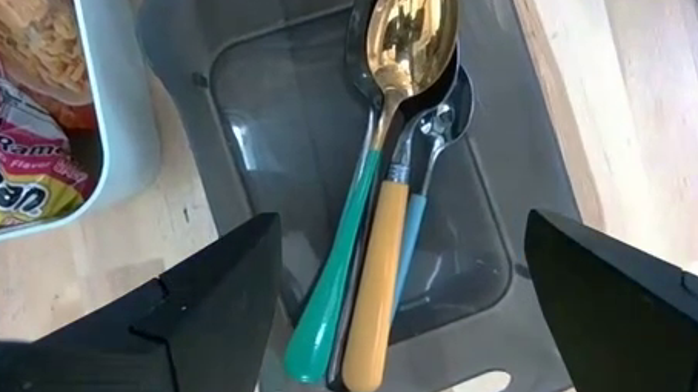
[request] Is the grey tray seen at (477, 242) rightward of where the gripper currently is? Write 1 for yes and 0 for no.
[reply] 1
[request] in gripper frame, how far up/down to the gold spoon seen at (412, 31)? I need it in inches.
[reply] You'd move 1.1 in up.
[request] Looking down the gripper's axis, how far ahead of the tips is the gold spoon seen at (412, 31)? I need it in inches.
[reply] That'd be 5.3 in.
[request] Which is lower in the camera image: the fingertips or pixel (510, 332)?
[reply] Pixel (510, 332) is lower in the camera image.
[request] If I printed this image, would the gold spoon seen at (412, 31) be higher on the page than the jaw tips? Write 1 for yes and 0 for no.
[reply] 1.
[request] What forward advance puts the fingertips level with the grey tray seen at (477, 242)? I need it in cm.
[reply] Approx. 13.8 cm.
